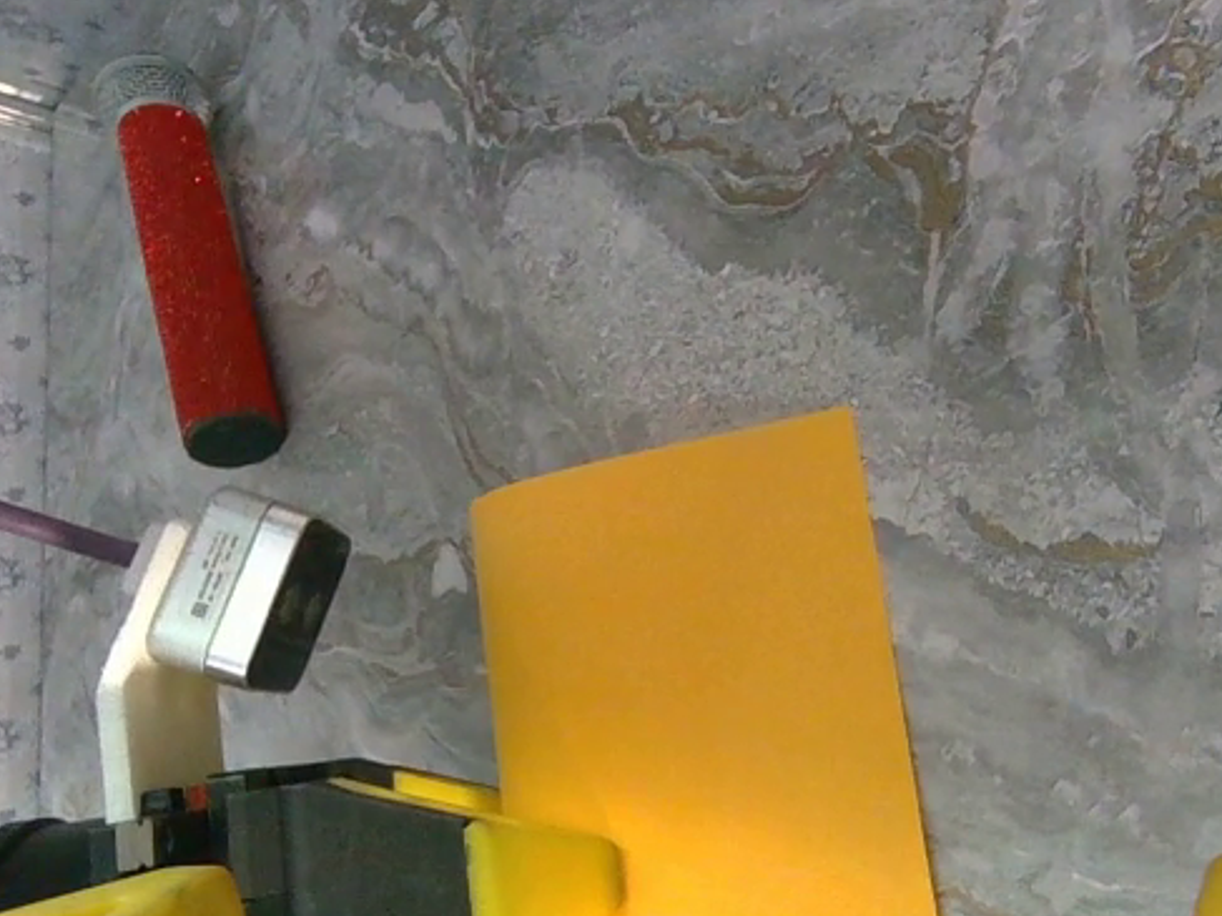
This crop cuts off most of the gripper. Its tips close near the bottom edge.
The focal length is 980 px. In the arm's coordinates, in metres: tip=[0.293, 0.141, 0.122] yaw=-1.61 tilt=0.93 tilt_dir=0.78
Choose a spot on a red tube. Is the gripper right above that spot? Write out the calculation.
Red tube: pixel (219, 375)
Where the gripper would land: (1151, 796)
Error right in the picture ~ -0.347 m
Error up in the picture ~ 0.147 m
Picture right, in the arm's axes = (cos(yaw), sin(yaw)) = (cos(-1.61), sin(-1.61)) = (-0.039, -0.999)
Picture up, in the arm's axes = (-sin(yaw), cos(yaw)) = (0.999, -0.039)
Move = error right * picture right + error up * picture up = -0.347 * (-0.039, -0.999) + 0.147 * (0.999, -0.039) = (0.160, 0.341) m
New position = tip + move = (0.293, 0.141) + (0.160, 0.341) = (0.453, 0.482) m
Distance to move = sqrt(0.160**2 + 0.341**2) = 0.377 m
Lined up (within 0.02 m)? 0.377 >= 0.02, so no
